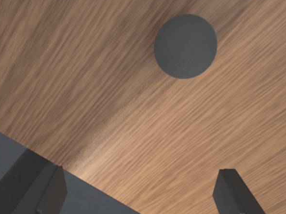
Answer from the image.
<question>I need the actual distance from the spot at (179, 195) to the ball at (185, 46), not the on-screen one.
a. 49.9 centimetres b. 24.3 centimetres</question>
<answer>b. 24.3 centimetres</answer>
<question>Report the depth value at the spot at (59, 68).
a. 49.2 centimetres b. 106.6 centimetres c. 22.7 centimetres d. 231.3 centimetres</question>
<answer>c. 22.7 centimetres</answer>
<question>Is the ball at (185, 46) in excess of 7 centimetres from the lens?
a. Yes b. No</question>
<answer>a. Yes</answer>
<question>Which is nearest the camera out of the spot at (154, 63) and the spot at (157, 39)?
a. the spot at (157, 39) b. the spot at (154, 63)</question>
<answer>a. the spot at (157, 39)</answer>
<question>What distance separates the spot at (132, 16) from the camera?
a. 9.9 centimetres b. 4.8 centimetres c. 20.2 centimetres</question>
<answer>c. 20.2 centimetres</answer>
